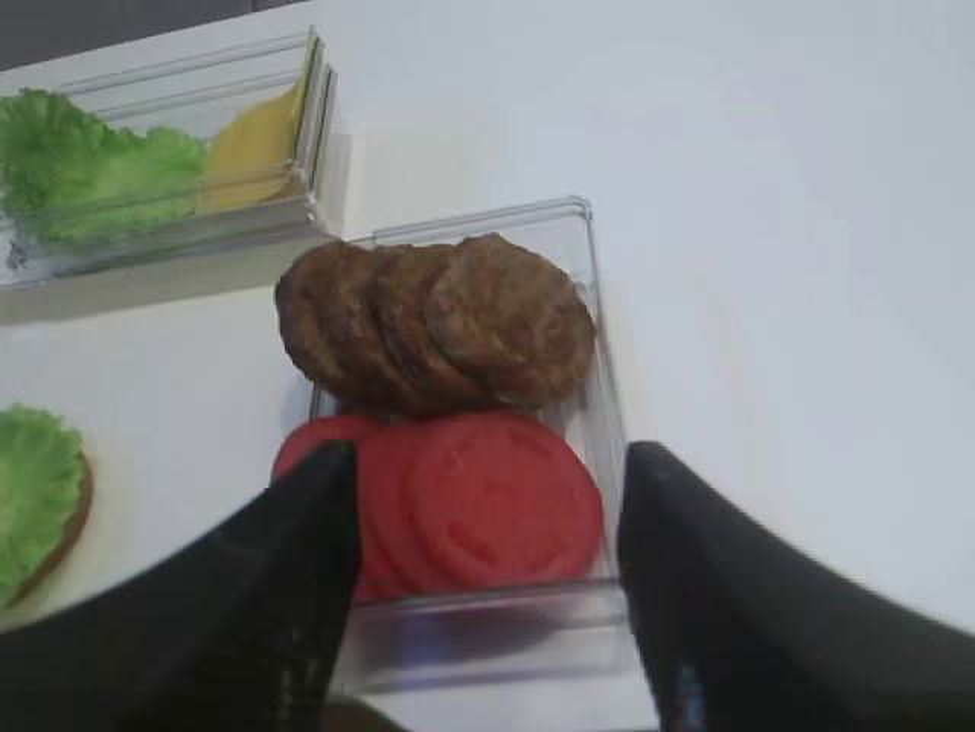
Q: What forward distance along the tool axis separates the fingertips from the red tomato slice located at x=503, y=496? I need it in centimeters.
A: 15 cm more.
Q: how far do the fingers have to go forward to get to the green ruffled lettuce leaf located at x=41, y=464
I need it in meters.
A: 0.22 m more.
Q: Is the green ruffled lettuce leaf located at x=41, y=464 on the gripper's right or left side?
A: From what I can see, left.
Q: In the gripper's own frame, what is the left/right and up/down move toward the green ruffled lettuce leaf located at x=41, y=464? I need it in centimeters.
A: Move the gripper 22 cm left and 13 cm down.
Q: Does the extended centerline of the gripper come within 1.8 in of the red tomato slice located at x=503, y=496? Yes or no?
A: No.
